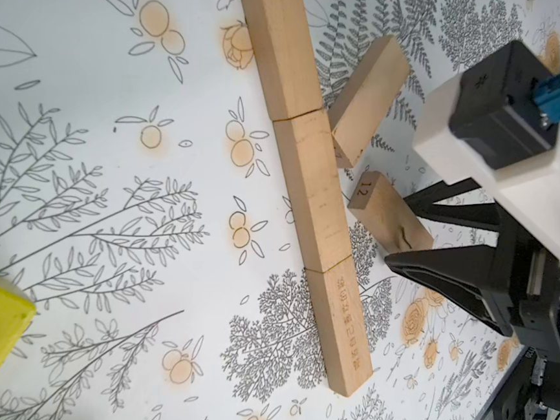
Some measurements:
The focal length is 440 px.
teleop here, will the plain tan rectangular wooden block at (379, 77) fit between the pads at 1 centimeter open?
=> No
